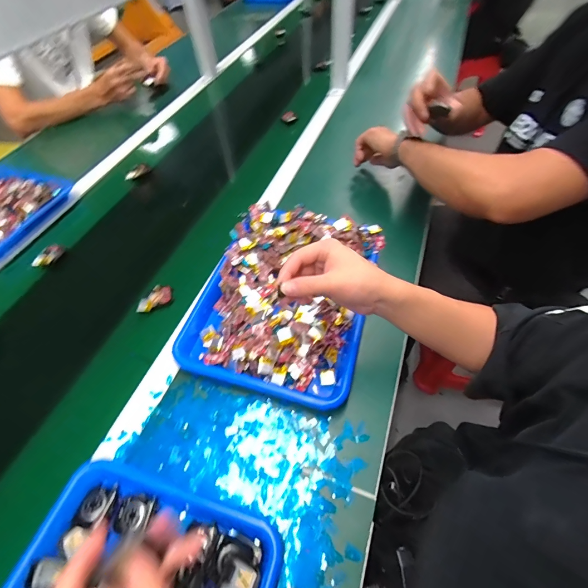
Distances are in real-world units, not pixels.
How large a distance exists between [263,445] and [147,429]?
0.15 meters

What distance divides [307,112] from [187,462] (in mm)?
894

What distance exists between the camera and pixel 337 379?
445 mm

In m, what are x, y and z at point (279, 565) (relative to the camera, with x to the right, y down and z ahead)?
(-0.014, 0.277, 0.337)

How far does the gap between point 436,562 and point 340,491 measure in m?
0.11

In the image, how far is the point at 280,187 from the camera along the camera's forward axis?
1100 millimetres

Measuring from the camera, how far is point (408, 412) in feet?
3.54

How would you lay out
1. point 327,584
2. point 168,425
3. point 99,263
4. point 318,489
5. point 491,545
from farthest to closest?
point 99,263, point 168,425, point 318,489, point 327,584, point 491,545

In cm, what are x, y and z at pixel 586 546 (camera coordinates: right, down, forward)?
(17.4, 15.0, 19.6)

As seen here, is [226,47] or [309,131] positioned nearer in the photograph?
[309,131]

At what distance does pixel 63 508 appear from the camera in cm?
35.6

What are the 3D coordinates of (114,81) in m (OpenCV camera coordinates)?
(-0.487, -0.576, 0.895)

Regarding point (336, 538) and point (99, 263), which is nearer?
point (336, 538)

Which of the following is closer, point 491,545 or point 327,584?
point 491,545

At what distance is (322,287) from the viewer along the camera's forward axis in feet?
1.15

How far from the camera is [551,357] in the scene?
0.30 m

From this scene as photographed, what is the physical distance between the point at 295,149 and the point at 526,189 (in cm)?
73.1

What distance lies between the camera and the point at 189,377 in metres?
0.47

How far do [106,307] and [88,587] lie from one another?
2.961 ft

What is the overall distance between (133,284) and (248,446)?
2.510 feet

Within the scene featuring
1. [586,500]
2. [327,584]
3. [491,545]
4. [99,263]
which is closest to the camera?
[586,500]

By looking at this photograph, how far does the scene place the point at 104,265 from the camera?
93.8 centimetres

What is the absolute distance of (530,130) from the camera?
0.61 m
